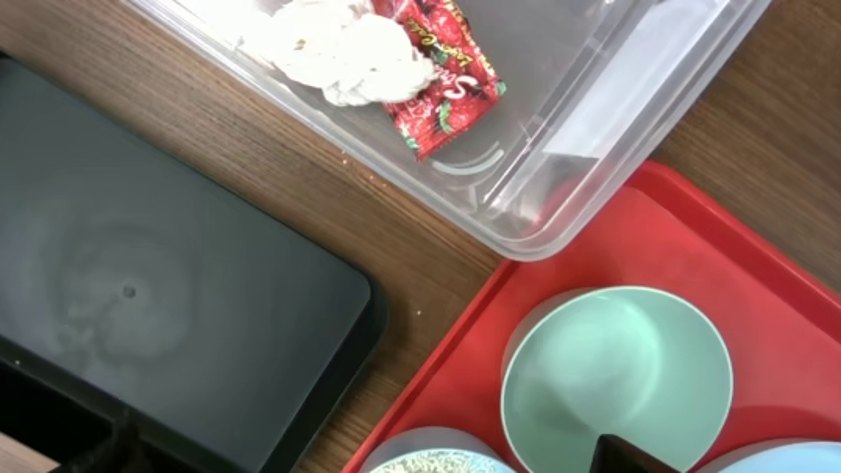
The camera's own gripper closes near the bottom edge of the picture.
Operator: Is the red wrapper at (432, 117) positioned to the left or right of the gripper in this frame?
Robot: right
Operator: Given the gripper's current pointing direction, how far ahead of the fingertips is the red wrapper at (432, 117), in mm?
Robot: 201 millimetres
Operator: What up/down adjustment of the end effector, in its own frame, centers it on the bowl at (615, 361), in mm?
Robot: 105 millimetres down
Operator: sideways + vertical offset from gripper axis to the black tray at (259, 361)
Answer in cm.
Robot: 6.6 centimetres left, 10.6 centimetres down
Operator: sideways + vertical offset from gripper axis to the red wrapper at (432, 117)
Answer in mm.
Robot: 33 millimetres right, 34 millimetres up
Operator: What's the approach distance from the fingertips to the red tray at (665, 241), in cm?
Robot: 20.2 centimetres
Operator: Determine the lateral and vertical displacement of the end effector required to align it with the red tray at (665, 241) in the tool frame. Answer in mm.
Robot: 171 millimetres right, 34 millimetres down
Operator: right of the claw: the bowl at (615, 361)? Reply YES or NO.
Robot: YES
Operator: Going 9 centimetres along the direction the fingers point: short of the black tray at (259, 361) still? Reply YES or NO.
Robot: YES
